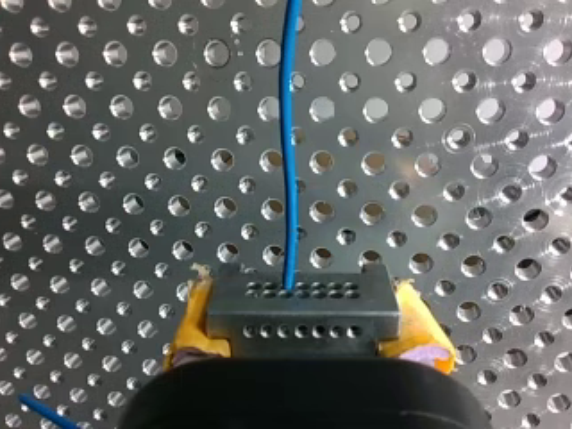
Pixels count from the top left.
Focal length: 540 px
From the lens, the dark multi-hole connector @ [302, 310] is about 0.12 meters away.
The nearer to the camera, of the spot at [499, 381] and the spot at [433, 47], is the spot at [433, 47].
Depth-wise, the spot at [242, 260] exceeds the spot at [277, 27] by 0.03 meters.
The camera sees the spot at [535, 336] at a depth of 0.22 meters.
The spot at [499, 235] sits 0.21 meters from the camera.
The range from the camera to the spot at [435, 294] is 0.22 meters.
